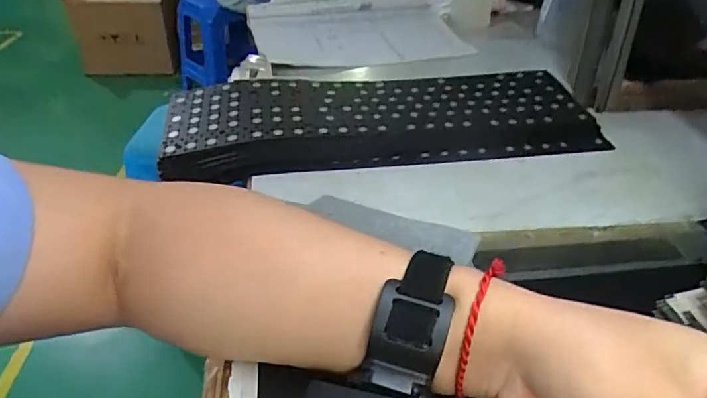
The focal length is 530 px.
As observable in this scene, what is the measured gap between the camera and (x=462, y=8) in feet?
2.949

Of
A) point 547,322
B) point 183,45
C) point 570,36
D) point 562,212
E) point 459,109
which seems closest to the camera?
point 547,322

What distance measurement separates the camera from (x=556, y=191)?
1.545ft

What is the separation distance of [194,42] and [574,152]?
1878 millimetres

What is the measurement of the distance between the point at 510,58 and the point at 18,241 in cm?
68.4

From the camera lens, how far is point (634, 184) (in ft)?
1.631

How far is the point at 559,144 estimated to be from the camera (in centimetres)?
53.0

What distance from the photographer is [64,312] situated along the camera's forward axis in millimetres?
289

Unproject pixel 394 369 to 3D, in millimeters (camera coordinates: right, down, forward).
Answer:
(20, 84, 258)

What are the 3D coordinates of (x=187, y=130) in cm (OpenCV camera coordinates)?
(-15.9, -6.6, 50.9)

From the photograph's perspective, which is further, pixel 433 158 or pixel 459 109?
pixel 459 109

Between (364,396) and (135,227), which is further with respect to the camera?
(135,227)

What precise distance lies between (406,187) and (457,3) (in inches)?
22.31

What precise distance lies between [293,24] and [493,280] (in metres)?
0.684

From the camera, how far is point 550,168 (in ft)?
1.643

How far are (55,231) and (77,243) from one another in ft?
0.041

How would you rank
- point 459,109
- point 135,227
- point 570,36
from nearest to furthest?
point 135,227 < point 459,109 < point 570,36

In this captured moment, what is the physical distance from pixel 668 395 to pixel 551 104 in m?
0.419

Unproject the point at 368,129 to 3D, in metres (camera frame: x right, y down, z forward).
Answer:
(0.015, -0.069, 0.523)

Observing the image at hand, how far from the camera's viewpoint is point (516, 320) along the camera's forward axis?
0.243 meters

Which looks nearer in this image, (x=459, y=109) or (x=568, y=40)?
(x=459, y=109)

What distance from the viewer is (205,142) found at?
48.7 centimetres

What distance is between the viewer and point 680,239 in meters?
0.408
